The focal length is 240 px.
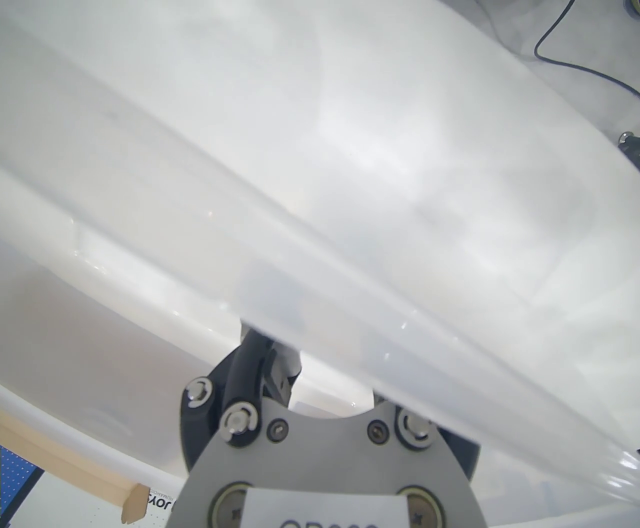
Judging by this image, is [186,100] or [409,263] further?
[409,263]

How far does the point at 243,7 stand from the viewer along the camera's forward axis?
0.261 feet

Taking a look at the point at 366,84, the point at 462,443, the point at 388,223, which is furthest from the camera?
the point at 388,223

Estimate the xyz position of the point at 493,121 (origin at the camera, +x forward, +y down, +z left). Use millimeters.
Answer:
(88, -56, -68)

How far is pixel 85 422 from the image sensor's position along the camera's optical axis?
0.431 ft

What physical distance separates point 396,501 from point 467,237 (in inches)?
4.46

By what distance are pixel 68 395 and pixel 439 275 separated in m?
0.237

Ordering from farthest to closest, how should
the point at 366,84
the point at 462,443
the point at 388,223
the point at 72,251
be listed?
1. the point at 72,251
2. the point at 388,223
3. the point at 366,84
4. the point at 462,443

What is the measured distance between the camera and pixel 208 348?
203 mm

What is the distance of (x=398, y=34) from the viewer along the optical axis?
77 millimetres

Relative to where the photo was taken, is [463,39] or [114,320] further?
[114,320]

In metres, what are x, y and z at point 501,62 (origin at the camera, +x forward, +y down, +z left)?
(0.075, -0.070, -0.063)

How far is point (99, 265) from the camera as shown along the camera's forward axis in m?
0.173

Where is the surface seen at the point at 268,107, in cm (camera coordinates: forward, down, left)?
(10.0, -6.7, 2.1)

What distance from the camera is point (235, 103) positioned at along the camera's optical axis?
10.1 cm

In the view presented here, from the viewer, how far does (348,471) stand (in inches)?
2.03

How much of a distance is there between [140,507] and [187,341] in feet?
0.985

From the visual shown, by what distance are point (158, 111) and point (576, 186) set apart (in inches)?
7.41

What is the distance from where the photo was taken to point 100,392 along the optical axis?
147 mm

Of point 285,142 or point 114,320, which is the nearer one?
point 285,142

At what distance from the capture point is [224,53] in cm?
9.0

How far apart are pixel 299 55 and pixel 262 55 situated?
1.5 centimetres

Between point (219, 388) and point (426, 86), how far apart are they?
0.128 metres
